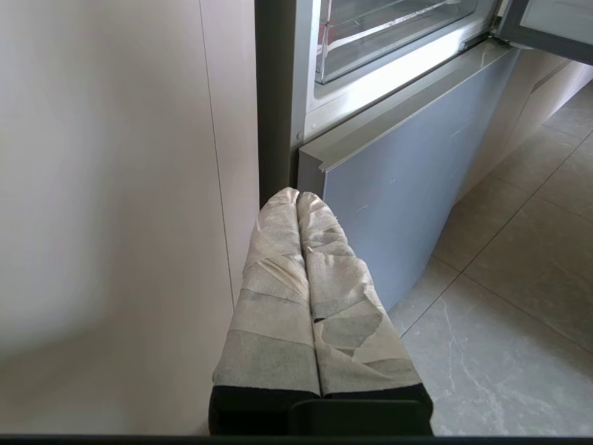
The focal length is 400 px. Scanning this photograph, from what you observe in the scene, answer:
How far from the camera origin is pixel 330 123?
22.79 inches

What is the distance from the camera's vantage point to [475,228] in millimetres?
1550

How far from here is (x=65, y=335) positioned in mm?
435

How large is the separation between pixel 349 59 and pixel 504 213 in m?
1.258

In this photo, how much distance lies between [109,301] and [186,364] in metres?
0.265

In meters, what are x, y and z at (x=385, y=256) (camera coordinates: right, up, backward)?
(0.185, -0.071, -0.884)

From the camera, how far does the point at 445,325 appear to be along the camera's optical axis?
1.263 metres

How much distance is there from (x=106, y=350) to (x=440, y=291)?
3.613 feet

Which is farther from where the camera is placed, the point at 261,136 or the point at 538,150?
the point at 538,150

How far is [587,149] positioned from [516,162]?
38.0 cm

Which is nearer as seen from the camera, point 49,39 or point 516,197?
point 49,39

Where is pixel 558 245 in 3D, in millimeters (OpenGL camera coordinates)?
(921, -81, -1522)

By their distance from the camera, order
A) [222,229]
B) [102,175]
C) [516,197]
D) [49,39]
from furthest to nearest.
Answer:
[516,197] > [222,229] > [102,175] > [49,39]

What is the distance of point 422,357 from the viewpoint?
1.180 meters

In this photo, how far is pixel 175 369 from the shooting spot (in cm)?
65.9

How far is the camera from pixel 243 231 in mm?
591

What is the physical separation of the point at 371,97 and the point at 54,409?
2.023ft

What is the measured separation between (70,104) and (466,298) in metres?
1.292

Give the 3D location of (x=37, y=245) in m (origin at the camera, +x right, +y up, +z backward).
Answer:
(-0.241, -0.021, -0.352)

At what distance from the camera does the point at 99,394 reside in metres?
0.539

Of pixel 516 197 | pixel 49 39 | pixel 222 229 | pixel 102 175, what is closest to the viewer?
pixel 49 39

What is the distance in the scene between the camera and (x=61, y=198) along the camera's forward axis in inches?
13.60

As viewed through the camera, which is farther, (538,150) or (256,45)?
(538,150)
